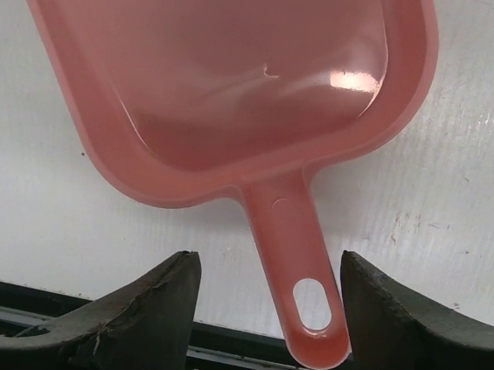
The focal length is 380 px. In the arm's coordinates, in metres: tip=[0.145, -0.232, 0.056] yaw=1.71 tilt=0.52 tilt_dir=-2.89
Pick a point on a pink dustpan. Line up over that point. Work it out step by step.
Pink dustpan: pixel (246, 79)
Where the gripper would land: (268, 260)
Offset right in the picture ≈ -0.012 m
Offset up in the picture ≈ 0.066 m
Picture right, in the arm's axes = (cos(yaw), sin(yaw)) = (cos(1.71), sin(1.71)) = (-0.139, 0.990)
Picture up, in the arm's axes = (-sin(yaw), cos(yaw)) = (-0.990, -0.139)
Move = offset right * picture right + offset up * picture up = -0.012 * (-0.139, 0.990) + 0.066 * (-0.990, -0.139) = (-0.064, -0.021) m
New position = tip + move = (0.145, -0.232) + (-0.064, -0.021) = (0.081, -0.253) m
Length of the move = sqrt((-0.064)^2 + (-0.021)^2) = 0.067 m
Already lined up (within 0.02 m)? 0.067 >= 0.02, so no
